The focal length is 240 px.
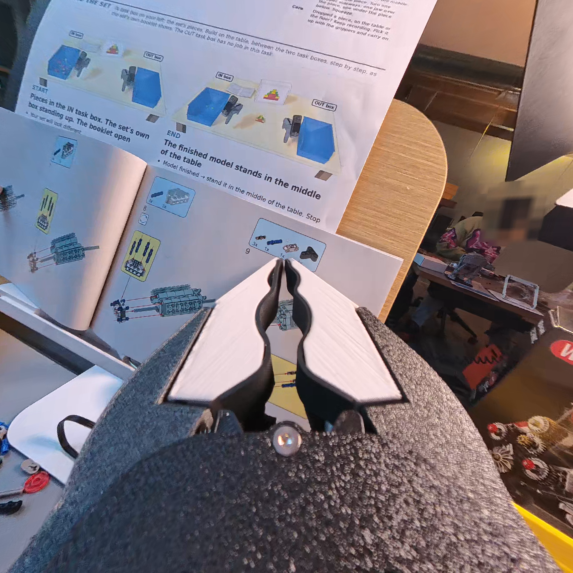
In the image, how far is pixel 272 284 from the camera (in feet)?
0.372

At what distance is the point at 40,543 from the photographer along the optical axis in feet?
0.136

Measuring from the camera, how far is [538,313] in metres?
1.213

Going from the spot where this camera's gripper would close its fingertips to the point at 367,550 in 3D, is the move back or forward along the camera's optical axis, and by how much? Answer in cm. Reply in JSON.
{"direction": "back", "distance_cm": 11.4}

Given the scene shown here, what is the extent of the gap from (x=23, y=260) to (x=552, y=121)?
48.7 centimetres

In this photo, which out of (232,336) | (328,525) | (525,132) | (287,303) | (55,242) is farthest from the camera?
(525,132)

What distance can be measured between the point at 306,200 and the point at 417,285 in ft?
8.823

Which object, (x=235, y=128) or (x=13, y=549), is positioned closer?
(x=235, y=128)

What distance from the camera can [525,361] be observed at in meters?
0.247

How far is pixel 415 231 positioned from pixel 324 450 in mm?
136

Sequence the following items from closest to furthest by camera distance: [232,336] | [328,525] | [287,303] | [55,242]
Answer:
[328,525], [232,336], [287,303], [55,242]

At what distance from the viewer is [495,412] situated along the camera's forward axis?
0.271 metres

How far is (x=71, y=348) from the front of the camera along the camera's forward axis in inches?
6.54

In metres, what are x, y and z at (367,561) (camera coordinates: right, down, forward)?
(0.013, 0.043, 0.037)

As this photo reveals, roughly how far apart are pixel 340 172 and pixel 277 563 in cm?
16.3

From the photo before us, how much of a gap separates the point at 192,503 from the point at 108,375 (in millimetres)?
360

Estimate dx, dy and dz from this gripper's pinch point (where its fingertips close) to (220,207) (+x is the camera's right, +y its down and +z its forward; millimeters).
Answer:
(-43, -37, 3)

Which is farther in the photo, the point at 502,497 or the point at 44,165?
the point at 44,165

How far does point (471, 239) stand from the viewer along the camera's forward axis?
173.9 cm

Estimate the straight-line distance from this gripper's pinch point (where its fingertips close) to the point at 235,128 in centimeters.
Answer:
9.8

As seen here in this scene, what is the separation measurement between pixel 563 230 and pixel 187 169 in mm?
1647

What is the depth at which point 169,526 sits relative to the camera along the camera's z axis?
41 millimetres

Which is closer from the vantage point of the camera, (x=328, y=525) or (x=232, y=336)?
(x=328, y=525)

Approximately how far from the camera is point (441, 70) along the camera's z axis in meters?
2.724

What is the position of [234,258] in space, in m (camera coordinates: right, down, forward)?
(-0.033, -0.018, 0.155)

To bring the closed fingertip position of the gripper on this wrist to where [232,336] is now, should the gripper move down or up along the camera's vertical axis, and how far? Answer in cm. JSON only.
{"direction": "down", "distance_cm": 3.2}

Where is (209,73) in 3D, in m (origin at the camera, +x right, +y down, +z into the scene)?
(-0.053, -0.148, 0.167)
